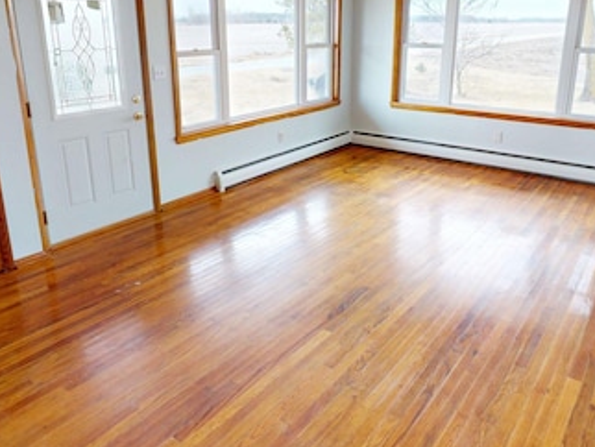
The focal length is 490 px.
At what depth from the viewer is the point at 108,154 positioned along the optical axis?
3710 millimetres

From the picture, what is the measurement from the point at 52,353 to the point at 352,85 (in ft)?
15.7

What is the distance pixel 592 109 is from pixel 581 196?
0.93m

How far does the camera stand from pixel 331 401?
221cm

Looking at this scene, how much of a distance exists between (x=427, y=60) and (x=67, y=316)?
464 centimetres

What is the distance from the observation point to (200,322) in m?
2.77

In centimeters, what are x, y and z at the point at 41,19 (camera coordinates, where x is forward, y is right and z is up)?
(306, -167, 135)

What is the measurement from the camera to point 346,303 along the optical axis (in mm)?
2906

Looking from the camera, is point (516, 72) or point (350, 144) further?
point (350, 144)

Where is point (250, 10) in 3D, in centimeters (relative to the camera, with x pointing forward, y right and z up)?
(463, -47, 215)

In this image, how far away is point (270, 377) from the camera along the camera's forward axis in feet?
7.71

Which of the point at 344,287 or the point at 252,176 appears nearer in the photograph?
the point at 344,287

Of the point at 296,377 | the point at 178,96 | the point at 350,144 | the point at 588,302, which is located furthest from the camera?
the point at 350,144

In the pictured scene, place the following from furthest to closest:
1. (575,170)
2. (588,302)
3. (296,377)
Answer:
(575,170) → (588,302) → (296,377)

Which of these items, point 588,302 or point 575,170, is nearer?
point 588,302

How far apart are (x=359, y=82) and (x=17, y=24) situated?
4111 mm

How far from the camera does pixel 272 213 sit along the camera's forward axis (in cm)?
423

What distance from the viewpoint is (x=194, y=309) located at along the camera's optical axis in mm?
2883

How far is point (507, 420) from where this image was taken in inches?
82.9

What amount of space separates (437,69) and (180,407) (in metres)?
4.73

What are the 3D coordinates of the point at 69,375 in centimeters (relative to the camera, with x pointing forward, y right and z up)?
(239, -105, -68)

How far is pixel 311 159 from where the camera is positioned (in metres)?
5.76

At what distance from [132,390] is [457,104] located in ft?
15.2
